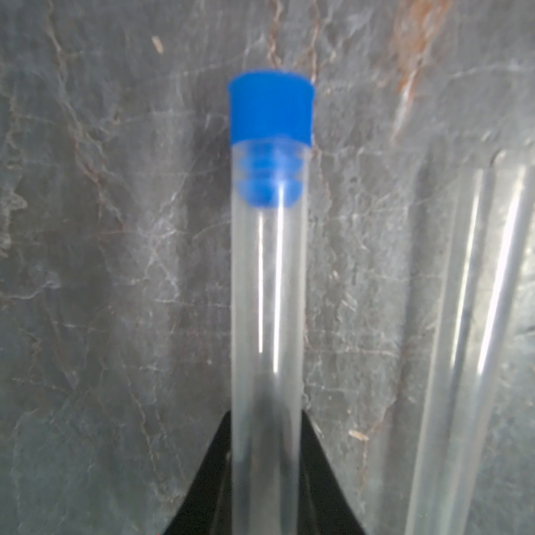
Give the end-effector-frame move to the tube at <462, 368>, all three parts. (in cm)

5.6 to the right, 2.4 up, 0.0 back

